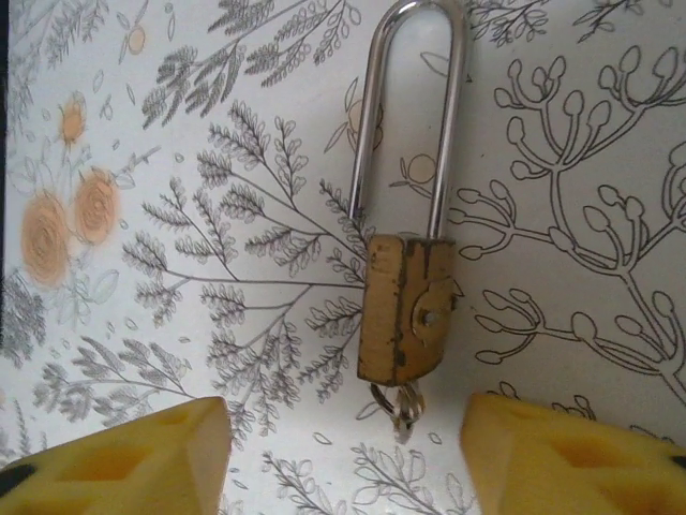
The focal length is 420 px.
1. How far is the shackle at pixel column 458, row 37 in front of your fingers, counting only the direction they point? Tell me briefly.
3.4 cm from the fingertips.
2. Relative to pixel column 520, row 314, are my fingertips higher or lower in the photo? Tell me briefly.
In the photo, the fingertips appear lower than pixel column 520, row 314.
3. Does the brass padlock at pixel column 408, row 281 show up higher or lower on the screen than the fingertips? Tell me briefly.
The brass padlock at pixel column 408, row 281 is higher in the picture.
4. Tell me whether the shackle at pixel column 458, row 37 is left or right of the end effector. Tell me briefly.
From what I can see, right.
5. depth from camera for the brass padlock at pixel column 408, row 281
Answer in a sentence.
The depth is 8.0 cm.
